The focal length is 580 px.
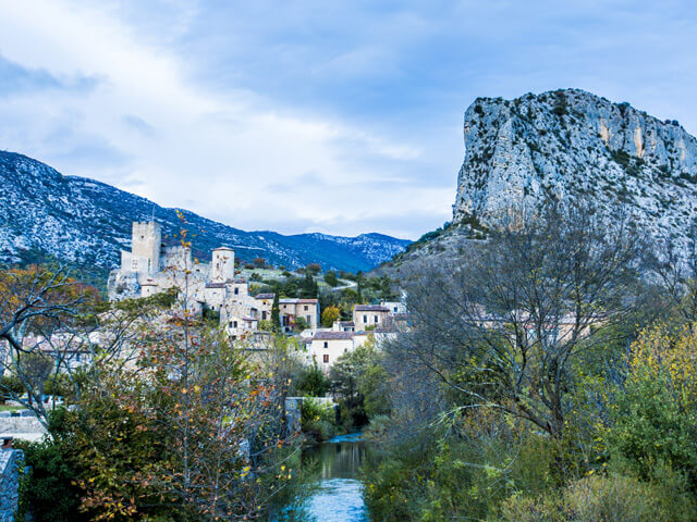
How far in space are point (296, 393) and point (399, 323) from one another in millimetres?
17525

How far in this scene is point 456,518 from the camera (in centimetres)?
1609

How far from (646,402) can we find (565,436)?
327 centimetres

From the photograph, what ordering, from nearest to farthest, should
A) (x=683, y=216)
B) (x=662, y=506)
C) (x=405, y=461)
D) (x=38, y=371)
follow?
(x=662, y=506), (x=405, y=461), (x=38, y=371), (x=683, y=216)

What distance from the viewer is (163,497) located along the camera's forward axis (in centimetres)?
1151

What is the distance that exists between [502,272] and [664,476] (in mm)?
6863

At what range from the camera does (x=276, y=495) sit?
59.6 ft

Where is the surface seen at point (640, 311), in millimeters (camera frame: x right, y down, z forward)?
(8603, 1492, 17124)

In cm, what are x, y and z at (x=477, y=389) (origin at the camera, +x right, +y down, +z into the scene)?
(479, 479, 2162)

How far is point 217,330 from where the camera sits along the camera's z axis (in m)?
16.9

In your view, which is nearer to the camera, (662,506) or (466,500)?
(662,506)

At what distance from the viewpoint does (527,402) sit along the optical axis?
1608cm

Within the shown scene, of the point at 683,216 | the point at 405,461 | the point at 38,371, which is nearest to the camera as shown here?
the point at 405,461

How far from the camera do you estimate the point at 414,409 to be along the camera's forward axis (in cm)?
2432

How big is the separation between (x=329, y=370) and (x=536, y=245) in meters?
40.0

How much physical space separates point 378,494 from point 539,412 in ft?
29.5

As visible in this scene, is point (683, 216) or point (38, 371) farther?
point (683, 216)

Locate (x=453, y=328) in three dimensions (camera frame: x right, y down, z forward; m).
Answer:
(3.08, 2.00, 17.06)

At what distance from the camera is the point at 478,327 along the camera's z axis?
55.2 feet

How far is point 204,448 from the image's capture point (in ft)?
36.3

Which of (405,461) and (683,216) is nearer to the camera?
(405,461)

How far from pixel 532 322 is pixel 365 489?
38.3 feet

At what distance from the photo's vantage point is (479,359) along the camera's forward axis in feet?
64.9
